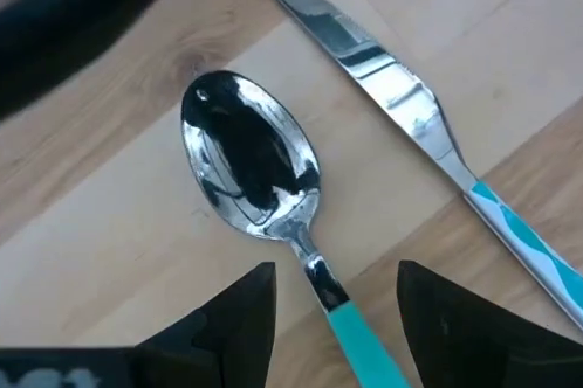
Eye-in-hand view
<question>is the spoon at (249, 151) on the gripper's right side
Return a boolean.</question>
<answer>False</answer>
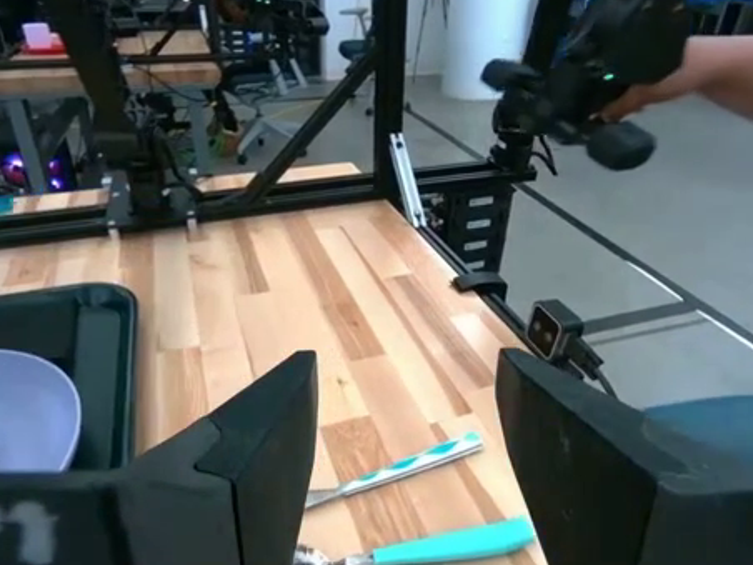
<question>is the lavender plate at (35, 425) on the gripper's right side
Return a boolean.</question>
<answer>False</answer>
